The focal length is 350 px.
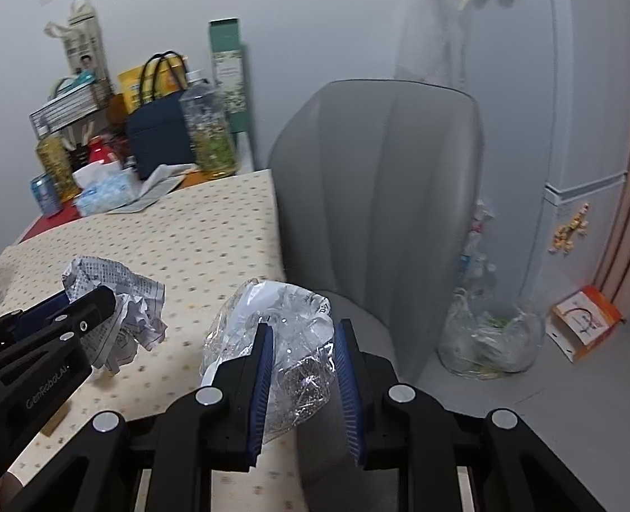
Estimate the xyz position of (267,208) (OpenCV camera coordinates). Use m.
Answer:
(-0.079, -0.079, 0.569)

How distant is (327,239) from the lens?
75.4cm

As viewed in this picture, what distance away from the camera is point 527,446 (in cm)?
5.4

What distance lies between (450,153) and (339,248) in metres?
0.354

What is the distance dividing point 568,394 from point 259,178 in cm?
115.1

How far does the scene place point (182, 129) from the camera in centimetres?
69.8

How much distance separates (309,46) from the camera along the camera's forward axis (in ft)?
3.081

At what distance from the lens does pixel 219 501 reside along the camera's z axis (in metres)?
0.202

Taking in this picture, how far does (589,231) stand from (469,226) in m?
0.824

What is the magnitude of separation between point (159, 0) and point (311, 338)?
1.113m

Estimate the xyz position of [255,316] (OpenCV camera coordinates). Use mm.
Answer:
(-27, 28, 156)

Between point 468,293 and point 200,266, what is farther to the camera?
point 468,293

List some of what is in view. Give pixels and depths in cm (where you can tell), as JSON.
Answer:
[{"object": "fridge", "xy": [541, 54], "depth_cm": 60.7}, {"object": "orange-edged box", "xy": [587, 319], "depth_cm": 93.5}, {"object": "grey chair", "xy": [385, 205], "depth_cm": 61.2}, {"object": "crushed clear plastic bottle", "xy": [284, 339]}]

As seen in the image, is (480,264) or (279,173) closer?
(279,173)

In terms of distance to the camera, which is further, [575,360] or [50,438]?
[575,360]

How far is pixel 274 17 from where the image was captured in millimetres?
865

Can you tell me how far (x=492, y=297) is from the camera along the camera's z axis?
1064 mm

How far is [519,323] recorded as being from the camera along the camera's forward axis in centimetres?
84.8
